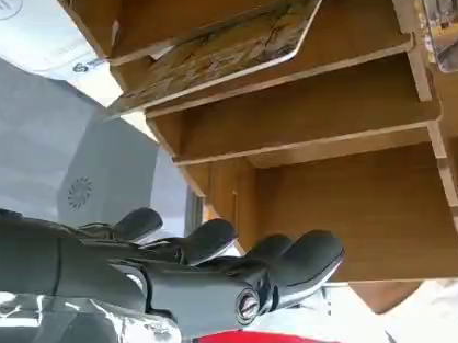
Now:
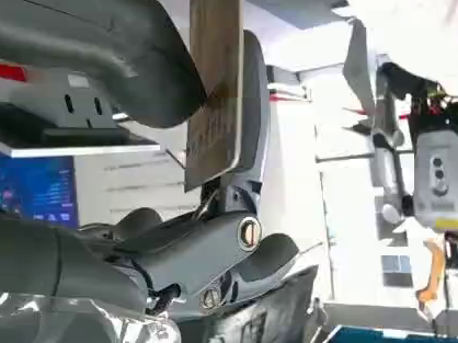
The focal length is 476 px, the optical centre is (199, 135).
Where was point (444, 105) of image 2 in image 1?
out of view
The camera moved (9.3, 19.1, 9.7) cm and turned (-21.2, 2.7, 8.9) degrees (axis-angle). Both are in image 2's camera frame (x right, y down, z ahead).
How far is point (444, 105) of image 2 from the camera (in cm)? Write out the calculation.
Match in image 1: out of view, so can't triangulate
Depth by eye ≈ 166.9 cm
